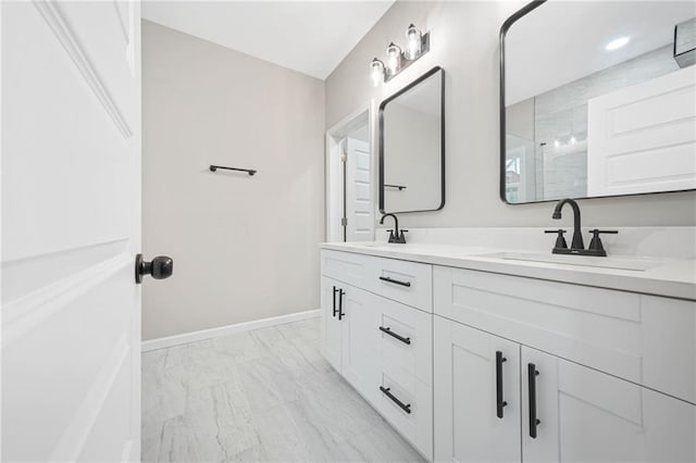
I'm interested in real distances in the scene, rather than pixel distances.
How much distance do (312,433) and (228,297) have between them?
152cm

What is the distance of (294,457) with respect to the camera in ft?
3.86

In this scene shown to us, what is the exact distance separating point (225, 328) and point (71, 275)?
8.12 ft

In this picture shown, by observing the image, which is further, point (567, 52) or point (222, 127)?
point (222, 127)

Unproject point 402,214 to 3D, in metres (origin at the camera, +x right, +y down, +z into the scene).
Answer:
(0.39, -0.12, 2.02)

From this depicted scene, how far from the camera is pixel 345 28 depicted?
2291 millimetres

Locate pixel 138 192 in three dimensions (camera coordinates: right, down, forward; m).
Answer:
(-0.47, -0.09, 0.64)

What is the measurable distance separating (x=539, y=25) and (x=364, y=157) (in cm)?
203

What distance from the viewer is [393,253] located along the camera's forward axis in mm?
1220

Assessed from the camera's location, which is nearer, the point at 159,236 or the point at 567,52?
the point at 567,52

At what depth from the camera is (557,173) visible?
1.17m

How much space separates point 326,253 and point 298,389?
804 millimetres

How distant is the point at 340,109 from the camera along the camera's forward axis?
2.72 m

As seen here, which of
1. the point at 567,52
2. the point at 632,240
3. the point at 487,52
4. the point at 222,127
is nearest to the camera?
the point at 632,240

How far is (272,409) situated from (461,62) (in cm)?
211

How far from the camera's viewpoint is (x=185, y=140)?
2.29 metres

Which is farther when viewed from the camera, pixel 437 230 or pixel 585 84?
pixel 437 230

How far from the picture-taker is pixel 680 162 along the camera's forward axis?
2.94 ft

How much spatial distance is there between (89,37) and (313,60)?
109 inches

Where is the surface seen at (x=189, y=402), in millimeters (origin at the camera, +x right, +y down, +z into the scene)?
(-850, 921, 1528)

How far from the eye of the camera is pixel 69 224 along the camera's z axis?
243mm

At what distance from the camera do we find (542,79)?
124 centimetres

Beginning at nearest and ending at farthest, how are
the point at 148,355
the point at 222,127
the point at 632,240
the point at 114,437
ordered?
the point at 114,437
the point at 632,240
the point at 148,355
the point at 222,127
